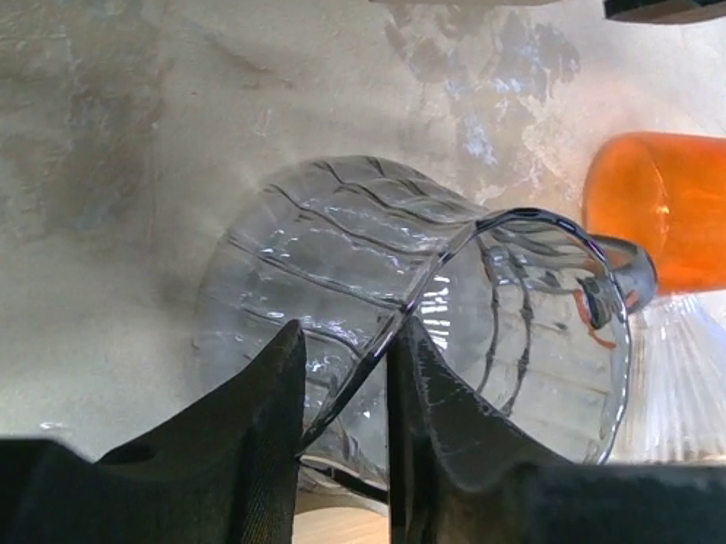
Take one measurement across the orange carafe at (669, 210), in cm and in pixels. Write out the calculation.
Actual size: about 7.9 cm
Endpoints: (669, 135), (669, 291)
Apparent size = 291 - 135 = 156 px
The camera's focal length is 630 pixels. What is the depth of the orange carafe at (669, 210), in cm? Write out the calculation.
Distance = focal length * actual size / apparent size = 630 * 7.9 / 156 = 31.9 cm
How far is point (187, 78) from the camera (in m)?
0.194
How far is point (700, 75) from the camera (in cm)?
41.1
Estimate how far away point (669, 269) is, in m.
0.307
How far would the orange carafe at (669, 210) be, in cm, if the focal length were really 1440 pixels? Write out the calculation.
Distance = focal length * actual size / apparent size = 1440 * 7.9 / 156 = 72.9 cm
